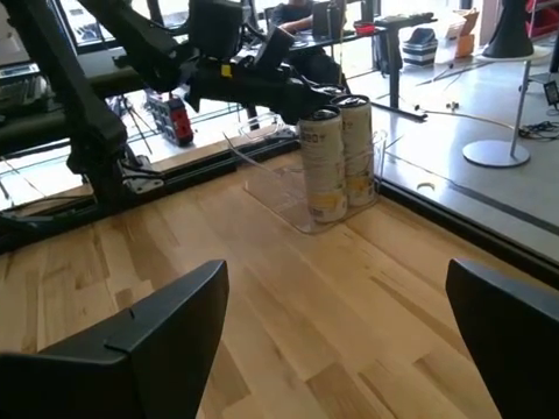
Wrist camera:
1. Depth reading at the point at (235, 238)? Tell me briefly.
Roughly 558 mm.
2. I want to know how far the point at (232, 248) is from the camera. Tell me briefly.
The camera is 536 mm from the point at (232, 248).
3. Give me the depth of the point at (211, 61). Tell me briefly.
504 mm.
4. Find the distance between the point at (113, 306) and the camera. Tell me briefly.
Its depth is about 473 mm.
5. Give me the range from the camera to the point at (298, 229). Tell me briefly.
That's 549 mm.
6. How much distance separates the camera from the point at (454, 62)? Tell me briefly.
Its depth is about 4495 mm.
